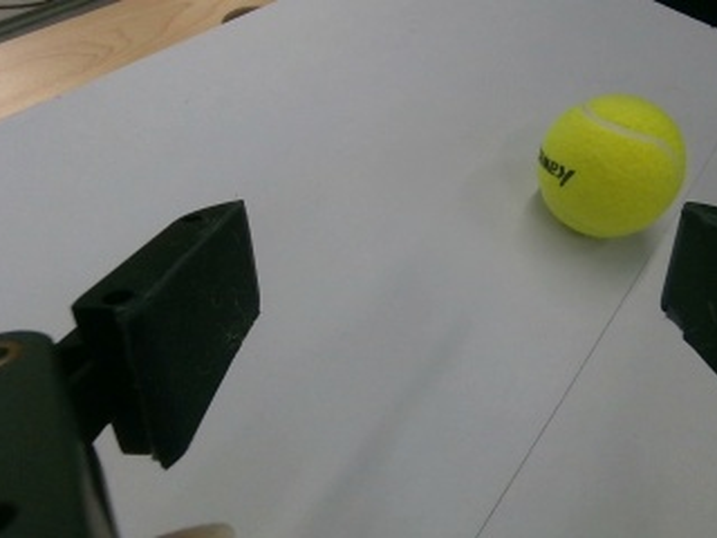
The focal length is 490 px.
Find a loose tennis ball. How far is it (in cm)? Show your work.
Position in the image: (610, 164)
Edge pixels: (538, 165), (684, 165)
Size in pixels = 684 - 538 = 146 px
Real size ≈ 6.2 cm
Distance from the camera = focal length · real size / size in pixels = 490 · 6.2 / 146 = 20.8 cm
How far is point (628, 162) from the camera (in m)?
0.202
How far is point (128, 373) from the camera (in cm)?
6.5
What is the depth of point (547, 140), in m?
0.227
